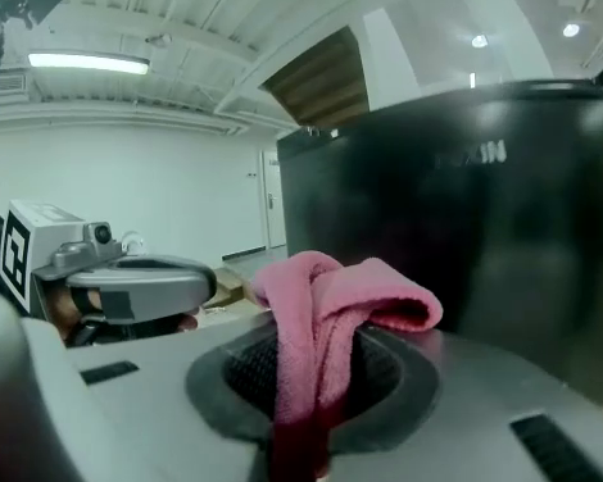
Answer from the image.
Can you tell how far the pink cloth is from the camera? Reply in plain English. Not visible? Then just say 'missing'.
I'd estimate 0.09 m.

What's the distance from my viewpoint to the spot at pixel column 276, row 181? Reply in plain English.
It's about 3.86 m away.

